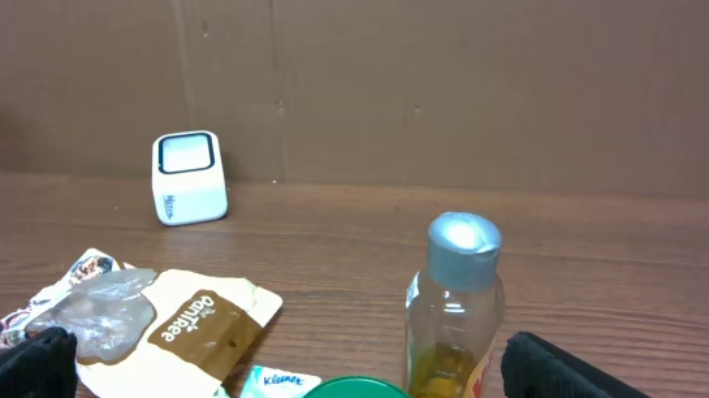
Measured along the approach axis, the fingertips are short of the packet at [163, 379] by 4.9 in.
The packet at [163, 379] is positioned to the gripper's left.
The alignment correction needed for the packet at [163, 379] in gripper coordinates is 3.6 in left and 5.9 in down.
